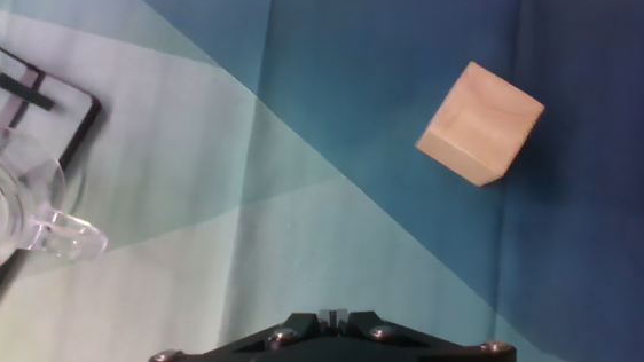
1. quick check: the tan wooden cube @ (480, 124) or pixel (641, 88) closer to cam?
the tan wooden cube @ (480, 124)
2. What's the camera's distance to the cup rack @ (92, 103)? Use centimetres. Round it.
41 cm
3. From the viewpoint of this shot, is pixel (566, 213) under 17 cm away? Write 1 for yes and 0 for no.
0
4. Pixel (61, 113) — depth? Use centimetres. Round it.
42 cm
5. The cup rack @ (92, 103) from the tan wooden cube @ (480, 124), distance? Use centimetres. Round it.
30 cm
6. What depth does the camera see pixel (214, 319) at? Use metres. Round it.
0.40 m
